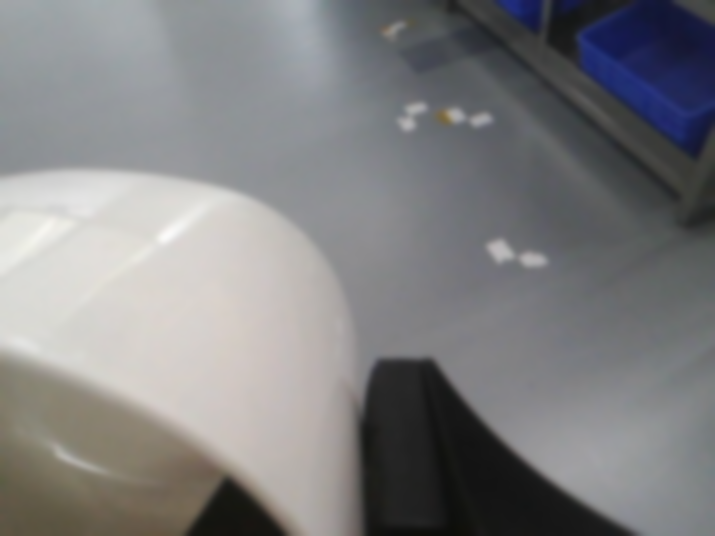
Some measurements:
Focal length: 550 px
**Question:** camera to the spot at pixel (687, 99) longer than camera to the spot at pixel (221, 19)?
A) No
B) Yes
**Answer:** A

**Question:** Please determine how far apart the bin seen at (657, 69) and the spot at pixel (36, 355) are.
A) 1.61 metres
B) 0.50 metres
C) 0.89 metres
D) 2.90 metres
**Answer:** A

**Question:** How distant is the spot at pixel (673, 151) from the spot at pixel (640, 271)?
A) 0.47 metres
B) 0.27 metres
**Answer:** B

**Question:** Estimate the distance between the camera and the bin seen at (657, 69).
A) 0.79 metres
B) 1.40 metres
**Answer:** B

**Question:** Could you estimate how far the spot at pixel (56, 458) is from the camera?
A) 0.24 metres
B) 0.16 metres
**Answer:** B

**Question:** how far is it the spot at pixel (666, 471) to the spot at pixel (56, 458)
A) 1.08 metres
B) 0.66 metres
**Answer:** A

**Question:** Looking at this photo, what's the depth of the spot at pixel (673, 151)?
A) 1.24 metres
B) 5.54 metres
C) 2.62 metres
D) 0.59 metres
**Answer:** A

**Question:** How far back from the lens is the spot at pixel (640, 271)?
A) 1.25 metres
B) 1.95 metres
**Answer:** A

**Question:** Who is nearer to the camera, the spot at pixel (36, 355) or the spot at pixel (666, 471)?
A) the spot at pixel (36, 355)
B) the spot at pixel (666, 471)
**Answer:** A

